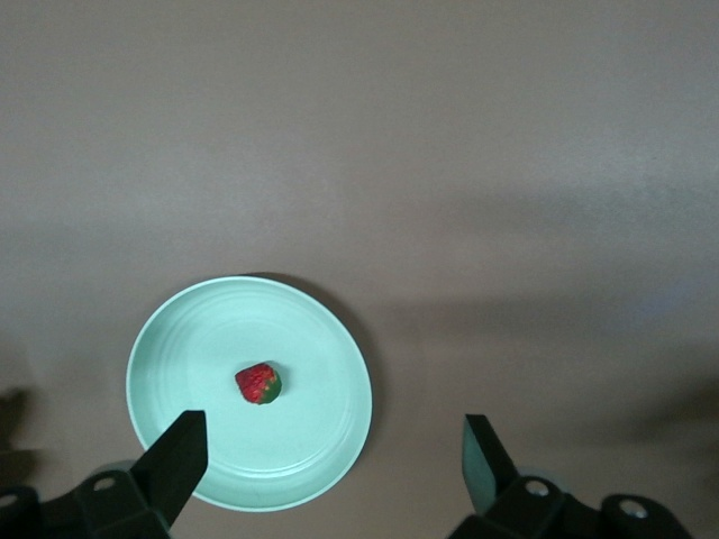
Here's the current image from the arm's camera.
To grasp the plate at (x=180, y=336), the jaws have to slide left.
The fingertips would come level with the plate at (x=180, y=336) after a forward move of 19.4 cm.
